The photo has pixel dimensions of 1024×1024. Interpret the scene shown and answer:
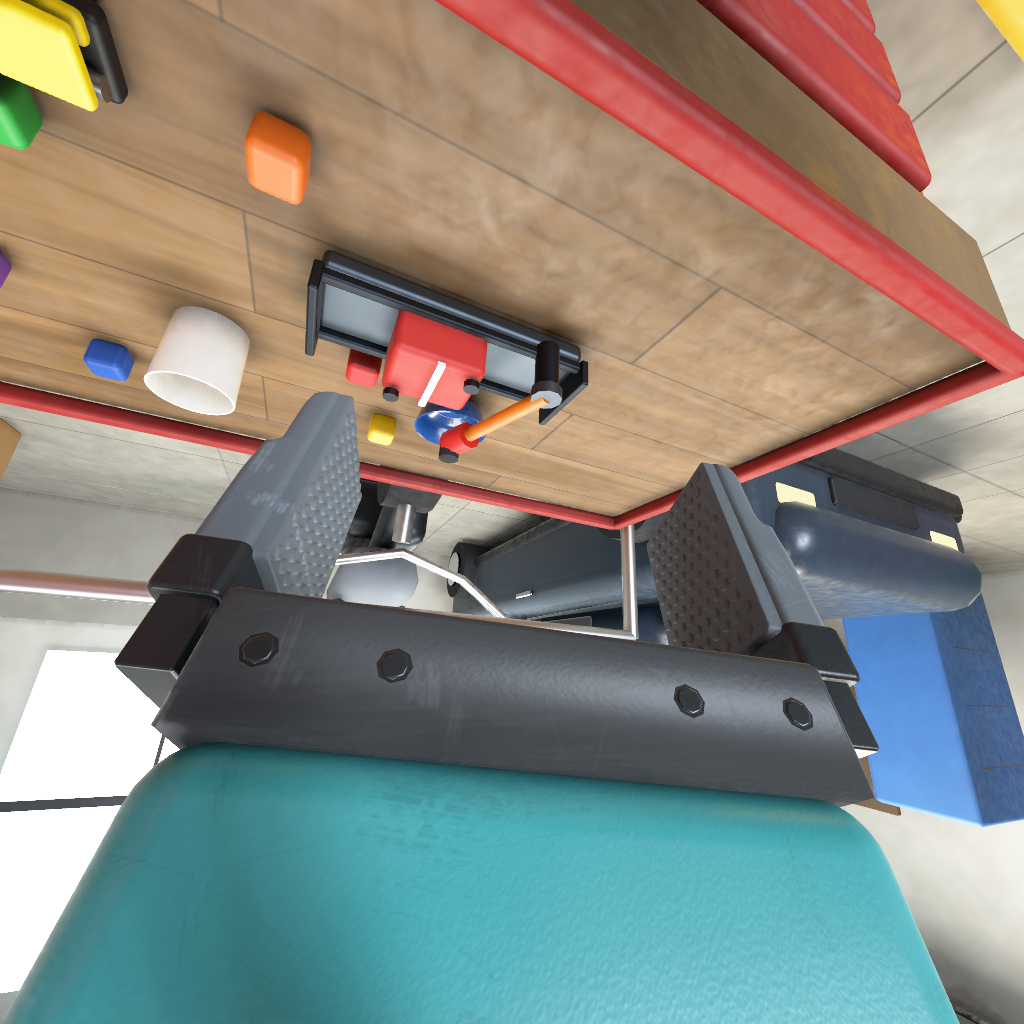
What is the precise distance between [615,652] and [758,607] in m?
0.042

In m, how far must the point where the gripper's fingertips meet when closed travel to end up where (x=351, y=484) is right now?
0.048

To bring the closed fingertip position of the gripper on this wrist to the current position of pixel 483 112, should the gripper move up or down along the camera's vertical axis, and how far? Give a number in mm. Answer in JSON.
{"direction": "up", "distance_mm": 281}

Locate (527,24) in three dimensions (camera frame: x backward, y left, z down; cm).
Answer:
(-25.3, -0.9, -28.0)

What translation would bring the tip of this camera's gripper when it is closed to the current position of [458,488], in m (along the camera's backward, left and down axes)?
(-0.843, 0.121, -0.043)

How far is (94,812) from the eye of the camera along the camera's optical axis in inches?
143.12

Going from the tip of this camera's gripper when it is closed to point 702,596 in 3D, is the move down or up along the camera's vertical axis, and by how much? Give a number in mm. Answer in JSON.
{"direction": "down", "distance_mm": 31}

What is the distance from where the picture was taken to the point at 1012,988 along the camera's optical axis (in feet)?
14.085

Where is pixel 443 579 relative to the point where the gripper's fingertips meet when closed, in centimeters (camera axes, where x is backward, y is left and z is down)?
(-531.6, 85.0, 84.5)

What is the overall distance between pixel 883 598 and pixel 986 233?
1555mm

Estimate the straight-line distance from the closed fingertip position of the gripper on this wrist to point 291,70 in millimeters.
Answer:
374

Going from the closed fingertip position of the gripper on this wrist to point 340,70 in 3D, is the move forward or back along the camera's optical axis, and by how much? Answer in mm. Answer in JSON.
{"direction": "forward", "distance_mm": 170}

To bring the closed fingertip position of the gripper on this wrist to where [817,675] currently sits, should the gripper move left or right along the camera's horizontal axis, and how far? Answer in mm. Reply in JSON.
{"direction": "right", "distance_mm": 48}

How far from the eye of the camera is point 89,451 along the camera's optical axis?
3097mm

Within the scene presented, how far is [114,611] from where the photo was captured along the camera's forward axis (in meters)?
4.038

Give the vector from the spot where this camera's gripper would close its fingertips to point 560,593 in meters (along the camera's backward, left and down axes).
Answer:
(-2.850, -0.326, 0.561)

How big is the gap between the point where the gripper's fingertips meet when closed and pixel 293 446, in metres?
0.062

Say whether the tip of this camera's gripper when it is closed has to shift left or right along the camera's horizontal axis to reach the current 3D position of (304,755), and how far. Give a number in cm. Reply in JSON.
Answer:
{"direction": "left", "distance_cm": 2.8}

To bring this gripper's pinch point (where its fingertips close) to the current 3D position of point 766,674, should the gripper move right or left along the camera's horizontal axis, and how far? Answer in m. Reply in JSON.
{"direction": "right", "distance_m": 0.038}

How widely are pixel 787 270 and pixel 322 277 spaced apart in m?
0.451
